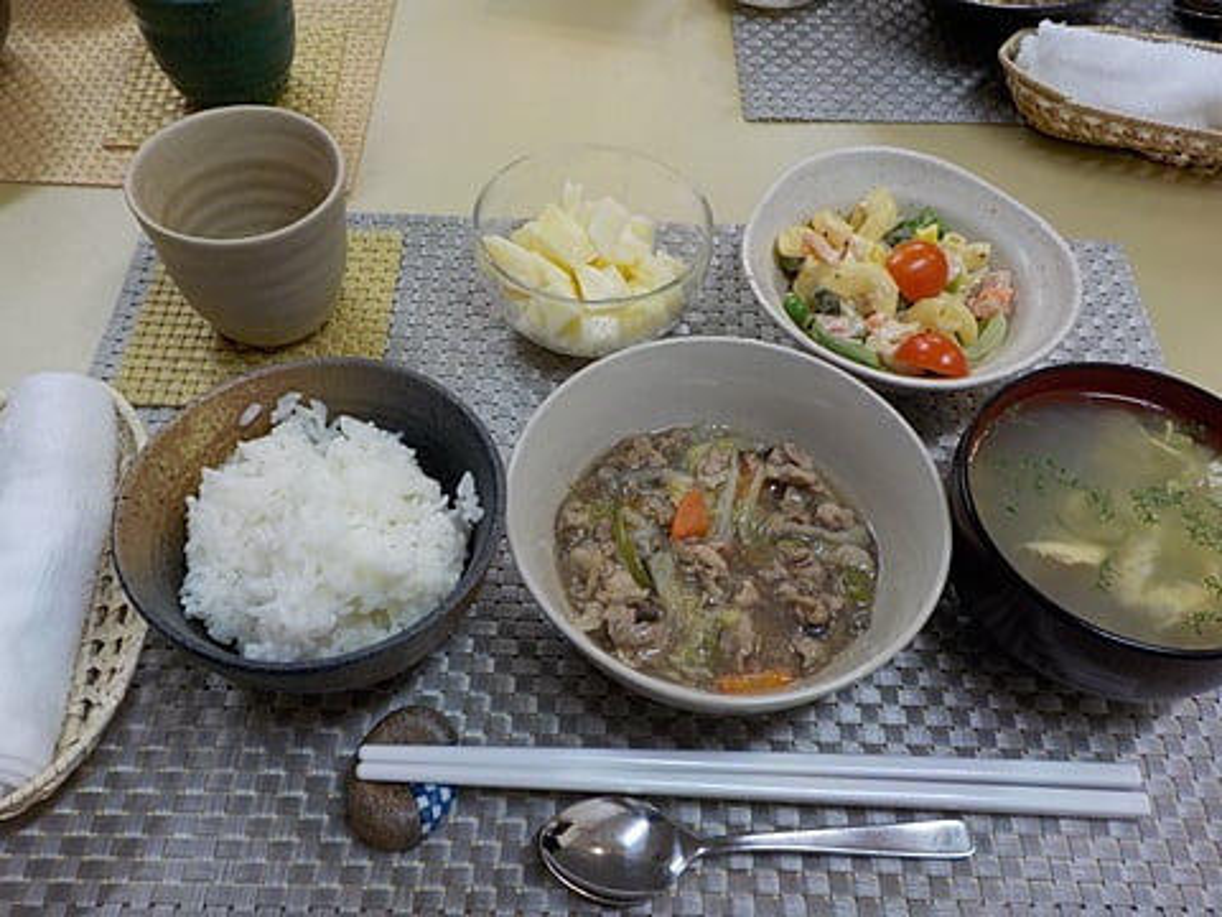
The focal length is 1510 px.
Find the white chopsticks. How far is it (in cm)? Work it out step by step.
Pixel: (785, 775)
Endpoints: (357, 767), (1144, 790)
Span in pixels = √((1144 - 357)² + (790 - 767)²) = 787 px
Actual span ≈ 23.0 cm
Distance = focal length · actual span / span in pixels = 1510 · 23.0 / 787 = 44.1 cm
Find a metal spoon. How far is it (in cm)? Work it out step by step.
Pixel: (668, 849)
Endpoints: (540, 849), (968, 839)
Span in pixels = √((968 - 540)² + (849 - 839)²) = 428 px
Actual span ≈ 12.2 cm
Distance = focal length · actual span / span in pixels = 1510 · 12.2 / 428 = 43.0 cm
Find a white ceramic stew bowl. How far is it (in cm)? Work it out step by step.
Pixel: (767, 413)
Endpoints: (523, 434), (945, 536)
Span in pixels = √((945 - 523)² + (536 - 434)²) = 434 px
Actual span ≈ 14.5 cm
Distance = focal length · actual span / span in pixels = 1510 · 14.5 / 434 = 50.4 cm
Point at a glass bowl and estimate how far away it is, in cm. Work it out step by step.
Pixel: (591, 248)
Endpoints: (474, 240), (711, 253)
Span in pixels = √((711 - 474)² + (253 - 240)²) = 237 px
Actual span ≈ 8.9 cm
Distance = focal length · actual span / span in pixels = 1510 · 8.9 / 237 = 56.7 cm
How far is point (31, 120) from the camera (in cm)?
68.1
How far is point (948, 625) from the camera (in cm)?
49.1
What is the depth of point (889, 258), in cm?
57.7
